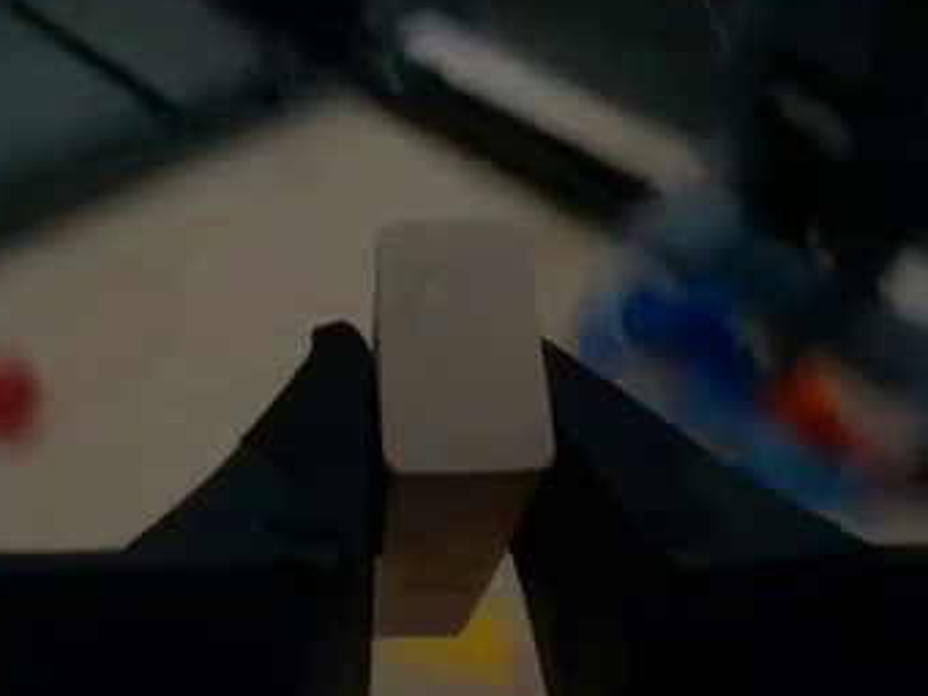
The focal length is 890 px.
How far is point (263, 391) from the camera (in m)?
0.508
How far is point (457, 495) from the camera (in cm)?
8.0
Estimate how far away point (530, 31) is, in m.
2.997
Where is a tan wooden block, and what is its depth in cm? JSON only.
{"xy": [462, 358], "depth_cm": 8.2}
